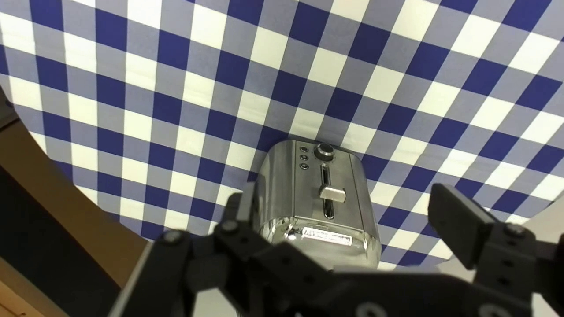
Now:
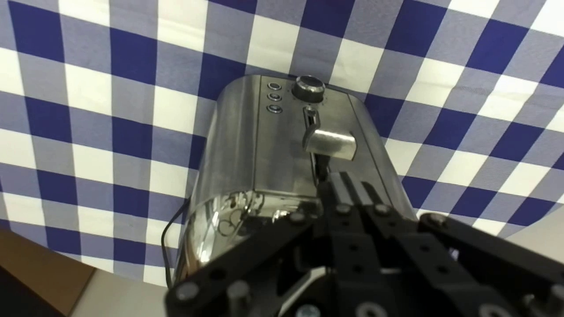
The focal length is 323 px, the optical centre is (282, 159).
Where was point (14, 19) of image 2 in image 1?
[155, 101]
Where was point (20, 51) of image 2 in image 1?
[154, 117]
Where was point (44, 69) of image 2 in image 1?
[166, 128]
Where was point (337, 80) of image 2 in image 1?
[345, 145]
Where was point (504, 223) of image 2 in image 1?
hidden
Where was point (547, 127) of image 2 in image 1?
[485, 182]
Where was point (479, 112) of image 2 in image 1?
[438, 170]
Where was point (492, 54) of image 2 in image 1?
[446, 137]
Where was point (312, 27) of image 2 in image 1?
[331, 116]
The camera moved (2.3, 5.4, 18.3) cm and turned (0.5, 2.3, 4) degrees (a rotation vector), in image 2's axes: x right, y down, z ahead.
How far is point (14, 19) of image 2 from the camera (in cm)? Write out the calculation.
Match in image 1: (155, 101)
Lens distortion: small
Without the rotation = (155, 101) rotated by (-0.5, -2.3, -4) degrees = (136, 113)
Shift in x = 136 − 14 = 122 px
Pixels from centre = 136 − 282 = -146 px
Depth = (focal length × move right − pixels from centre × move ahead) / shift = (323 × 2.3 − (-146) × 18.3) / 122 = (742.9 − (-2671.8)) / 122 = 3414.7 / 122 = 28.0 cm
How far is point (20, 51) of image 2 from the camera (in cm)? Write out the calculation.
Match in image 1: (154, 117)
Lens distortion: small
Without the rotation = (154, 117) rotated by (-0.5, -2.3, -4) degrees = (136, 129)
Shift in x = 136 − 20 = 116 px
Pixels from centre = 136 − 282 = -146 px
Depth = (focal length × move right − pixels from centre × move ahead) / shift = (323 × 2.3 − (-146) × 18.3) / 116 = (742.9 − (-2671.8)) / 116 = 3414.7 / 116 = 29.4 cm
